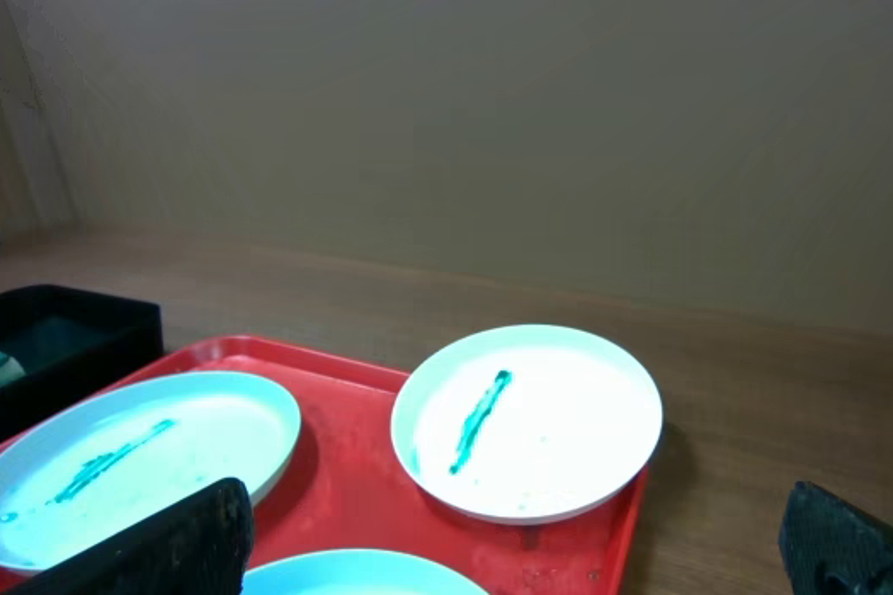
The straight-line distance between the gripper tips and the red tray located at (x=344, y=468) is 30.6 cm.
In camera coordinates, the white plate located at (x=526, y=419) has a depth of 39.5 cm.
